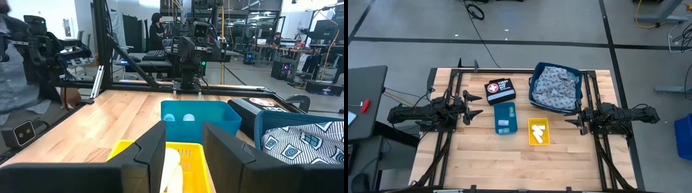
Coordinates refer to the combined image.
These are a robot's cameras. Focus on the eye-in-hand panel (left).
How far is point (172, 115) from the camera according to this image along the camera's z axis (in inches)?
19.21

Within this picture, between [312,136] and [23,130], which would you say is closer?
[312,136]

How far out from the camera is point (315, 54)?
4139 mm

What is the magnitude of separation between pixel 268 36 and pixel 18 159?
577.5 centimetres

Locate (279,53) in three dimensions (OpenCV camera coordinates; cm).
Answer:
(302.7, -122.3, 478.8)

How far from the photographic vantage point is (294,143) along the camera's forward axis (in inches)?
9.55

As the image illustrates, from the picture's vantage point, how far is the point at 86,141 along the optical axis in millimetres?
407

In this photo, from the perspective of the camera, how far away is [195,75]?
29.77 inches

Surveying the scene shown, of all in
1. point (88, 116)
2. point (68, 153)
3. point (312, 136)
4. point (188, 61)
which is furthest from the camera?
point (188, 61)

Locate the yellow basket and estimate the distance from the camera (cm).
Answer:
(196,160), 30.0 cm

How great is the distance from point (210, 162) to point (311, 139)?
231 millimetres

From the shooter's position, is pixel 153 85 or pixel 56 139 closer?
pixel 56 139

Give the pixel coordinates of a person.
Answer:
[15,63]

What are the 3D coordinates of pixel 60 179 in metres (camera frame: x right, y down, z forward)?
(-0.022, 0.017, 0.035)

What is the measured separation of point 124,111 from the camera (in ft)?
1.872

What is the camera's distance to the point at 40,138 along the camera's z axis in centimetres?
41.2

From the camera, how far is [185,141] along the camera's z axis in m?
0.401

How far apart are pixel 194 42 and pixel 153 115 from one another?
322mm

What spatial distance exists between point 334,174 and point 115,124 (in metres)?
0.494
